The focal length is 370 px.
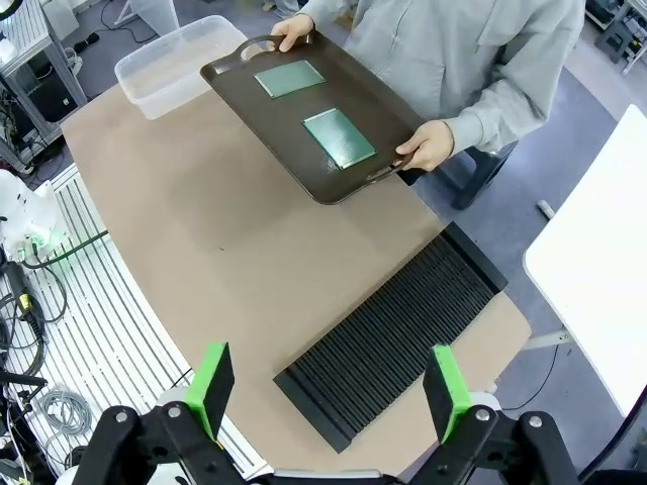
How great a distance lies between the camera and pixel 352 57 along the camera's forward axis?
2.206 feet

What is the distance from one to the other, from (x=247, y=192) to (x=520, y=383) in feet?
5.12

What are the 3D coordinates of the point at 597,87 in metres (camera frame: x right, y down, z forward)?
(2.417, -1.467, 2.276)

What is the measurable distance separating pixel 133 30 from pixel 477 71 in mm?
2554

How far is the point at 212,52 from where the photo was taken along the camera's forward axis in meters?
0.89

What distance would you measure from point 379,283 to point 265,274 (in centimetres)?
22.7

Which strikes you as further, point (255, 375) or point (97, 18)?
point (97, 18)

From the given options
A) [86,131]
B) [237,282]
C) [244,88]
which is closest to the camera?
[244,88]

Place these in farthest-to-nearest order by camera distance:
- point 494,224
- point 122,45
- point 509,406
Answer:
point 122,45 → point 494,224 → point 509,406

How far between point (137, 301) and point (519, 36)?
981mm

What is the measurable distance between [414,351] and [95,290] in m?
0.77

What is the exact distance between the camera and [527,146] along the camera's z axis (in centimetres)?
195.9

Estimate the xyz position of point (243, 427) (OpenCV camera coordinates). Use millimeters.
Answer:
(-148, 322, 607)

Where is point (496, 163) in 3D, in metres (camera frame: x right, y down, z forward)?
(0.770, -0.403, 1.447)

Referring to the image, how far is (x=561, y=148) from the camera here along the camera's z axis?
6.508 ft

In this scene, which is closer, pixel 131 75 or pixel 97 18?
pixel 131 75

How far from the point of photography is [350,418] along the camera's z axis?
610 mm

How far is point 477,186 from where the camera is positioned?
158.7cm

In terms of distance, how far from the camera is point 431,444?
0.62 metres

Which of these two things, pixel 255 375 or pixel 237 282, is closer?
pixel 255 375

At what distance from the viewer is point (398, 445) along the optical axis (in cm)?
61.3

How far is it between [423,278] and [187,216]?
504 millimetres

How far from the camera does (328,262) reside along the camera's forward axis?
0.72m
